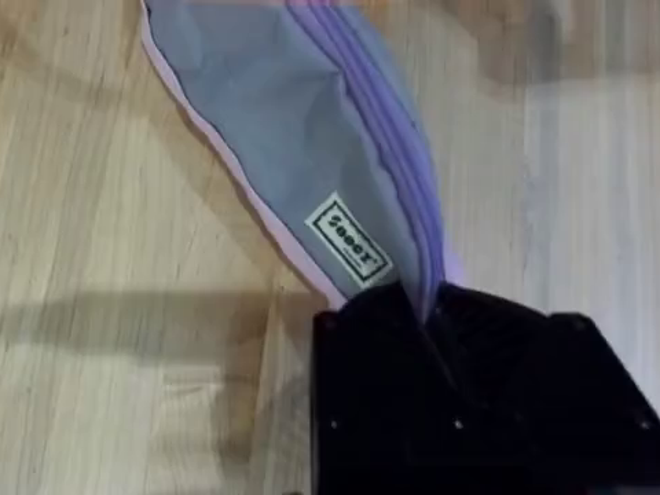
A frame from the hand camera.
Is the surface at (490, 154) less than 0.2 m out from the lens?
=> Nope.
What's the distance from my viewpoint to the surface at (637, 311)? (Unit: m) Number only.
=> 0.303
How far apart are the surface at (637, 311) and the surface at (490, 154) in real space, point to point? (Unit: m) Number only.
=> 0.125
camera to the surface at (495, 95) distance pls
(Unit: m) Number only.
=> 0.309
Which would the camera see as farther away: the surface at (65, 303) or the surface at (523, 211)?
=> surface at (523, 211)
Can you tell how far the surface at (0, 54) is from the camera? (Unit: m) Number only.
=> 0.244
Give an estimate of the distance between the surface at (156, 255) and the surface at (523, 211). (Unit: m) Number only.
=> 0.207
